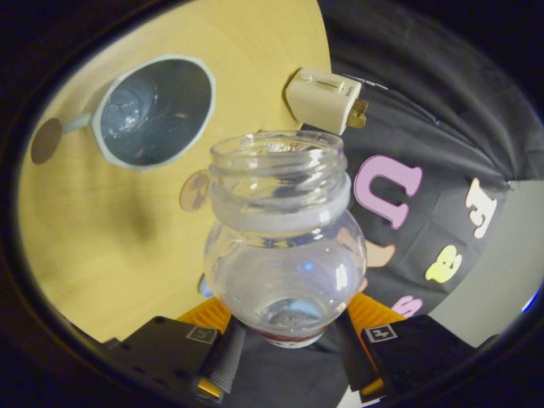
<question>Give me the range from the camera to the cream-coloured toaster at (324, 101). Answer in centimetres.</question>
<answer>35.7</answer>
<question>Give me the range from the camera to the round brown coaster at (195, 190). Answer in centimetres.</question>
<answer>35.0</answer>
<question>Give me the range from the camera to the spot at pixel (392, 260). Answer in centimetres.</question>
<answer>72.1</answer>
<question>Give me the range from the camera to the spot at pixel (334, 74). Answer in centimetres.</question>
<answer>33.7</answer>
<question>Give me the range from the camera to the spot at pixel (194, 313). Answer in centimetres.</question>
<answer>8.9</answer>
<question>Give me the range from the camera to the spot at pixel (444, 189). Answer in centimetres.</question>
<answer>62.7</answer>
